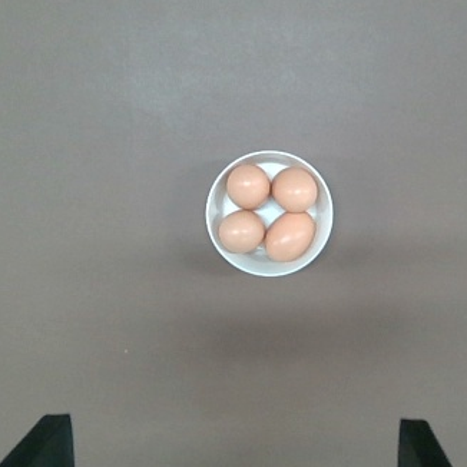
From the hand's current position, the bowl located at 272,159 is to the right.
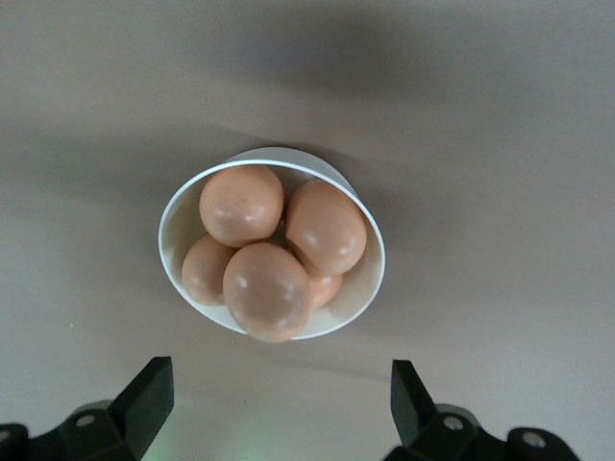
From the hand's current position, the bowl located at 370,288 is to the right.
